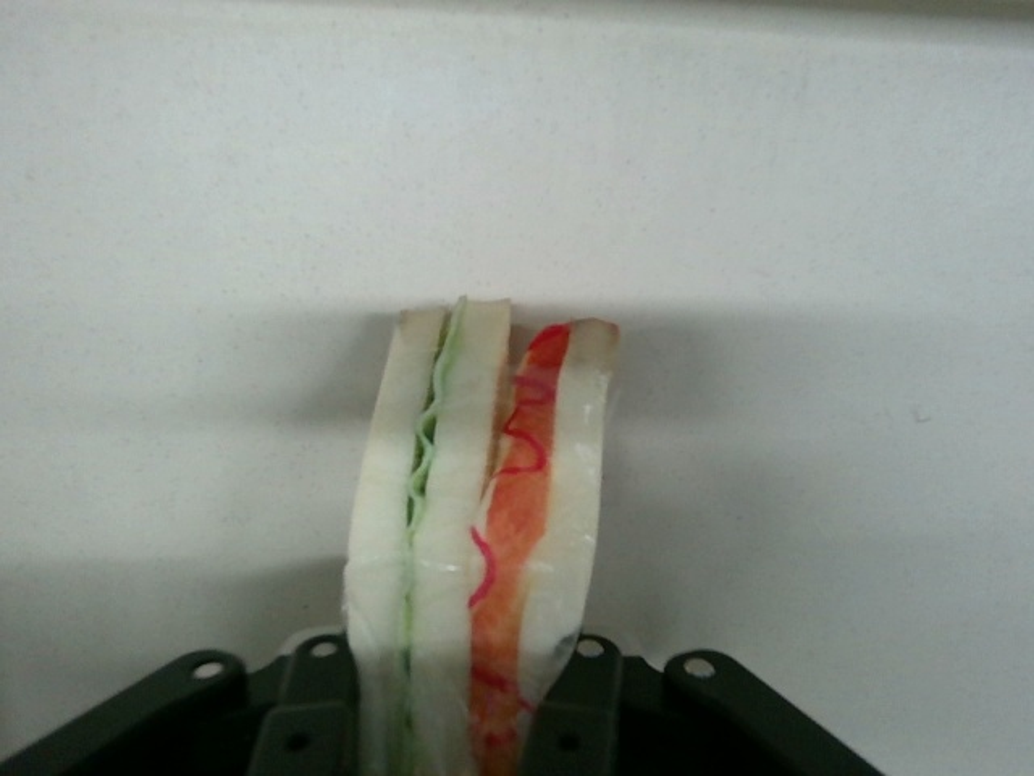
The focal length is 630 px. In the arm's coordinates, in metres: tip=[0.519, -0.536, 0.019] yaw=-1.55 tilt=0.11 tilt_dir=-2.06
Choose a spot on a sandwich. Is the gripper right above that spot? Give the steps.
Sandwich: pixel (479, 503)
Where the gripper would land: (474, 586)
Gap right in the picture: about 0.001 m
Gap up in the picture: about 0.041 m
Picture right, in the arm's axes = (cos(yaw), sin(yaw)) = (cos(-1.55), sin(-1.55)) = (0.021, -1.000)
Picture up, in the arm's axes = (-sin(yaw), cos(yaw)) = (1.000, 0.021)
Move = gap right * picture right + gap up * picture up = 0.001 * (0.021, -1.000) + 0.041 * (1.000, 0.021) = (0.041, 0.000) m
Target = tip + move = (0.519, -0.536) + (0.041, 0.000) = (0.560, -0.536) m
Length of the move = sqrt(0.041^2 + 0.000^2) = 0.041 m
Lined up (within 0.02 m)? 0.041 >= 0.02, so no
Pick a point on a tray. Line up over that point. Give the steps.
Tray: pixel (776, 194)
Where the gripper would land: (474, 586)
Gap right in the picture: about 0.078 m
Gap up in the picture: about 0.101 m
Picture right, in the arm's axes = (cos(yaw), sin(yaw)) = (cos(-1.55), sin(-1.55)) = (0.021, -1.000)
Picture up, in the arm's axes = (-sin(yaw), cos(yaw)) = (1.000, 0.021)
Move = gap right * picture right + gap up * picture up = 0.078 * (0.021, -1.000) + 0.101 * (1.000, 0.021) = (0.103, -0.076) m
Target = tip + move = (0.519, -0.536) + (0.103, -0.076) = (0.622, -0.612) m
Length of the move = sqrt(0.103^2 + (-0.076)^2) = 0.128 m
Lined up before moving (within 0.02 m)? 0.128 >= 0.02, so no
